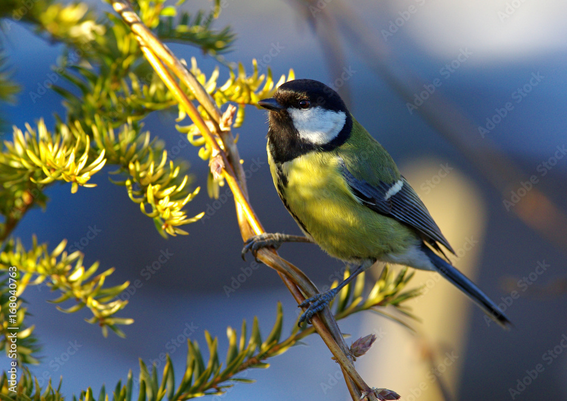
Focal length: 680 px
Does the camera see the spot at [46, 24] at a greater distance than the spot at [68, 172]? yes
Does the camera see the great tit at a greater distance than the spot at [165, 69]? yes
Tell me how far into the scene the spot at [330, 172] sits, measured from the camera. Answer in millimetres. 255
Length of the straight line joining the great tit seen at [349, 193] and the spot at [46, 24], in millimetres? 121
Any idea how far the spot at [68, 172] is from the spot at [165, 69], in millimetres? 40
